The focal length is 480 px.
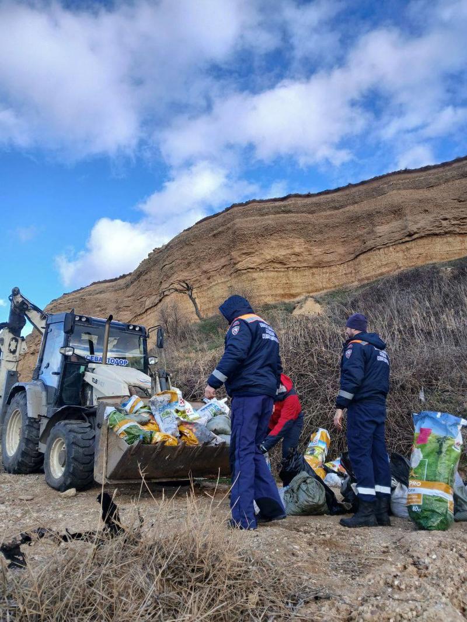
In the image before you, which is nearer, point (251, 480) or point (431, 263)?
point (251, 480)

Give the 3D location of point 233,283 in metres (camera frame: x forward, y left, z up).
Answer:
(25.50, 0.02, 1.48)

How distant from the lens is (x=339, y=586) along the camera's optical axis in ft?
8.14

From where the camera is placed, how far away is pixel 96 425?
532 cm

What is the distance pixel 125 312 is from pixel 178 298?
17.9 feet

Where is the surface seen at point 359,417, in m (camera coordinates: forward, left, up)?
(4.37, -1.14, -0.97)

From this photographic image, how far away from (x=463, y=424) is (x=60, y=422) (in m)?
4.28

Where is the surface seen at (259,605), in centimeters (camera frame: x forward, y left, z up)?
(210, -11, -128)

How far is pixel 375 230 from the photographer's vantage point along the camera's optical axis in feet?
79.1

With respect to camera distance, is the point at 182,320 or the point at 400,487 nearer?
the point at 400,487

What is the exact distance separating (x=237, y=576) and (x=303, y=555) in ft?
2.78

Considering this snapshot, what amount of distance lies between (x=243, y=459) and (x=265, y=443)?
150 cm

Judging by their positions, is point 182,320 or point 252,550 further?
point 182,320

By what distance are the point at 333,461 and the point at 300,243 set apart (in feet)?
68.0

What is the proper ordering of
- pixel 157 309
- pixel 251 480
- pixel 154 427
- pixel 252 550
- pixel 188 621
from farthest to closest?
1. pixel 157 309
2. pixel 154 427
3. pixel 251 480
4. pixel 252 550
5. pixel 188 621

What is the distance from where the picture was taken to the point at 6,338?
8.19 m

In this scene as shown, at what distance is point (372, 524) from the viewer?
4.06 metres

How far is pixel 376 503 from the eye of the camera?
167 inches

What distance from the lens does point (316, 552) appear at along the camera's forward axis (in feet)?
10.0

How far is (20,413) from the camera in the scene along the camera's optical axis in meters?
6.88

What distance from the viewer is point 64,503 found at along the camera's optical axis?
4922mm

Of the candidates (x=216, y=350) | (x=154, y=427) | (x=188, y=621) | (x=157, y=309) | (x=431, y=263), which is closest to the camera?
(x=188, y=621)

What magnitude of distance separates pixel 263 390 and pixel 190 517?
1829 millimetres
